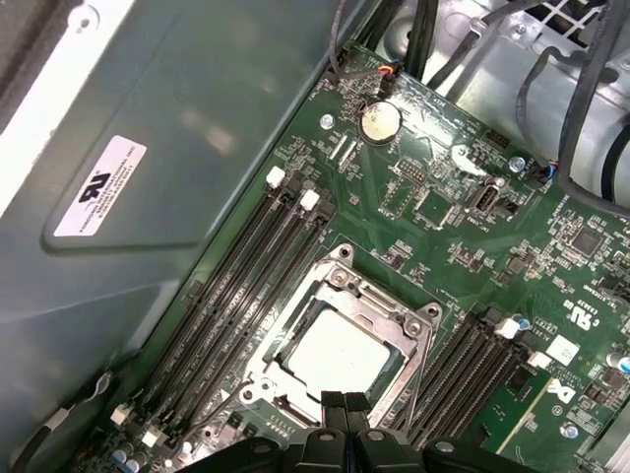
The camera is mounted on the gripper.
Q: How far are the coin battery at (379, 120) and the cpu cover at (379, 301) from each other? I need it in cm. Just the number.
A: 9.2
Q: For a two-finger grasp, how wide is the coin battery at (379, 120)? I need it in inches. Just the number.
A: 0.9
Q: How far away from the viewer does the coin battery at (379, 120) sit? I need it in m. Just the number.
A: 0.199
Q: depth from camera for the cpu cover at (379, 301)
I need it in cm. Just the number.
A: 20.1
